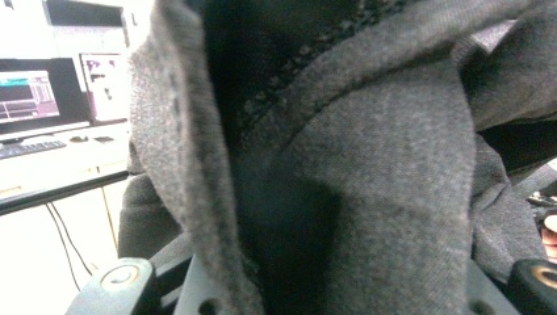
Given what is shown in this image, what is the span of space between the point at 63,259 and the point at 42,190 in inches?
24.51

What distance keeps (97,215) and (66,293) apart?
1.229 feet

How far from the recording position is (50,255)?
1215 millimetres

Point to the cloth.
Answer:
[367,171]

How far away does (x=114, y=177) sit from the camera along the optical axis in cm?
97.9

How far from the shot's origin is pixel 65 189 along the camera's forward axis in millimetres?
861

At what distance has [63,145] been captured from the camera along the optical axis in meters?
1.295

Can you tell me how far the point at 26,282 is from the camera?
46.18 inches

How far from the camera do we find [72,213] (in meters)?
1.247

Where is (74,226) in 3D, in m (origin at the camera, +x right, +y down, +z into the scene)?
(-0.913, 0.307, 1.263)

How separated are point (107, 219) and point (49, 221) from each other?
23.2 centimetres

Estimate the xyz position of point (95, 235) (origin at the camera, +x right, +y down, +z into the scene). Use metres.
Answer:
(-0.871, 0.370, 1.343)

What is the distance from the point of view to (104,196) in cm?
132.7

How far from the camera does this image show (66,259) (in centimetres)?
126.8

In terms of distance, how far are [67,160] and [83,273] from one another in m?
0.589
